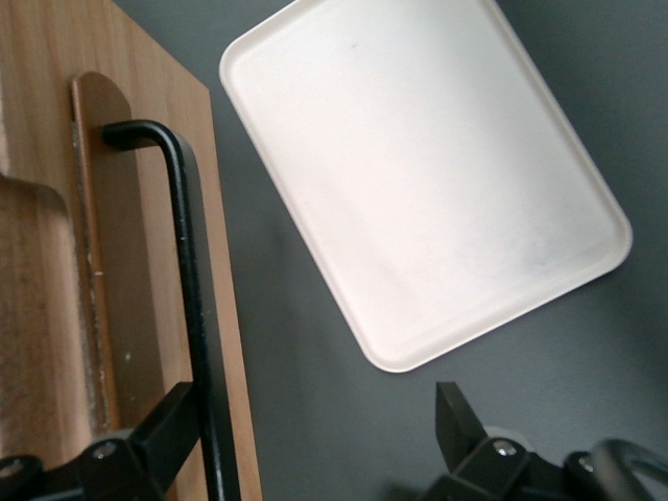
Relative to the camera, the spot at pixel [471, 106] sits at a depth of 40 cm.
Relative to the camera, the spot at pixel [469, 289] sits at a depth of 40 cm.
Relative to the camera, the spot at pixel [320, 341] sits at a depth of 42 cm.
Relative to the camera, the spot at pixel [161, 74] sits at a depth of 24 cm.
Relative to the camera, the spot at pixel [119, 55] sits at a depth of 19 cm.
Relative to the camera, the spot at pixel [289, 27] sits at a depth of 43 cm.
